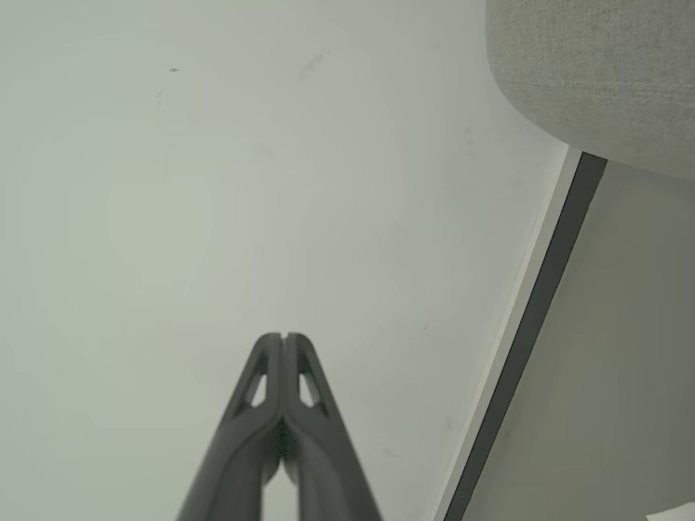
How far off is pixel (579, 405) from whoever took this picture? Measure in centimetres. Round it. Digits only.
69

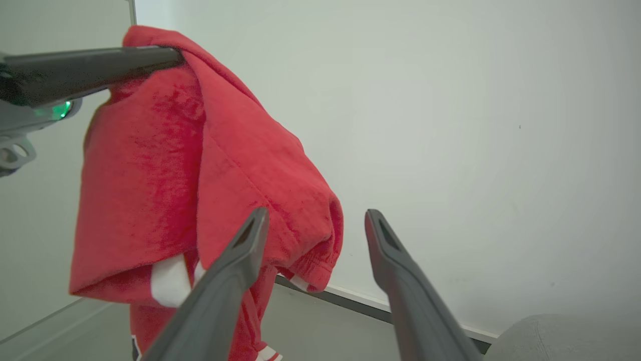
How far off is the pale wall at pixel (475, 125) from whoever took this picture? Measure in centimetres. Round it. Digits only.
51

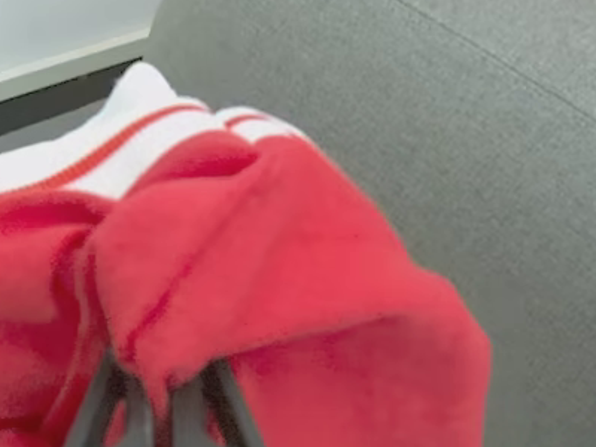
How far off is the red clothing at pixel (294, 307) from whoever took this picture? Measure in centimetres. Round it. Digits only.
10

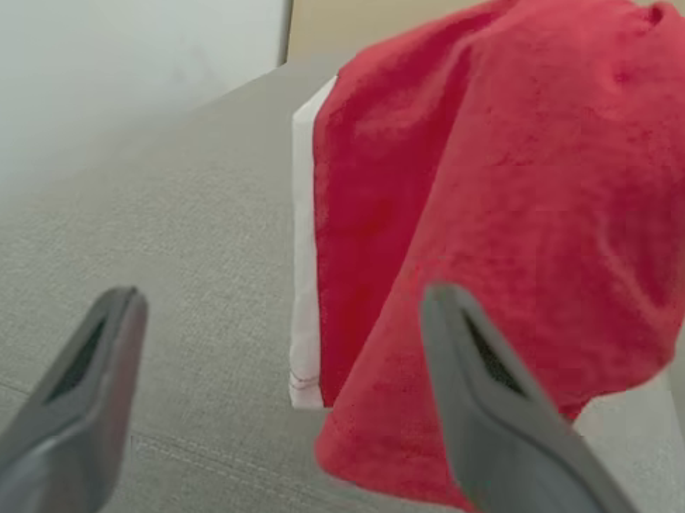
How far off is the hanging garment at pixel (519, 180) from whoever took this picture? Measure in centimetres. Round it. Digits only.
20

